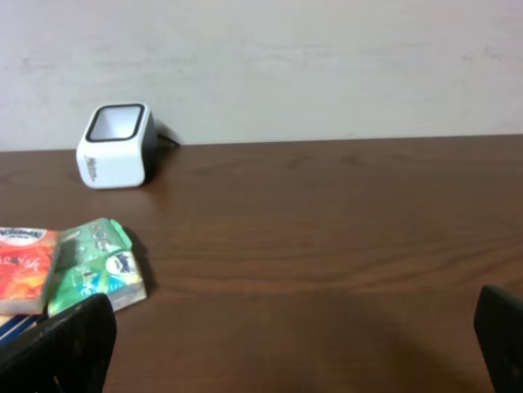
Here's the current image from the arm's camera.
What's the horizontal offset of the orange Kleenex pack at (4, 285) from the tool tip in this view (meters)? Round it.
Approximately 0.21 m to the left.
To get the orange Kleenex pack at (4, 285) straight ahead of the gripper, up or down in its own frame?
Move down.
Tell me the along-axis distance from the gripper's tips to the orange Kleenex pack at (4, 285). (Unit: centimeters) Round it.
14 cm.
